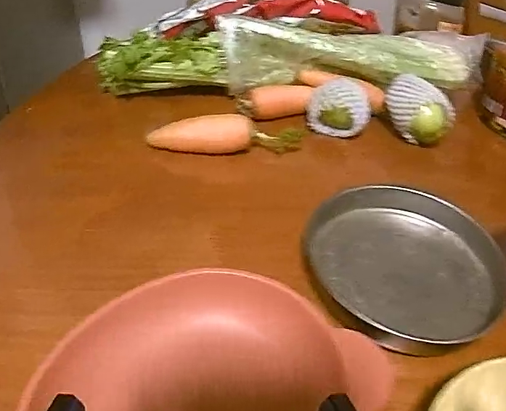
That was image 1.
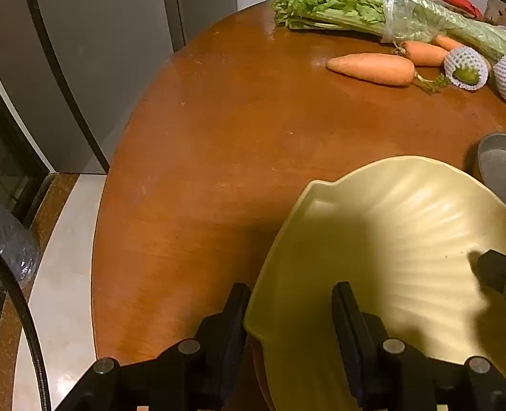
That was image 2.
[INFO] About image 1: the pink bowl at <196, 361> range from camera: 208 mm
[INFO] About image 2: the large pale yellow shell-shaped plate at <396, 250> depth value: 130 mm
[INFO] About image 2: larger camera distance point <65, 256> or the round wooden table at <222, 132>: point <65, 256>
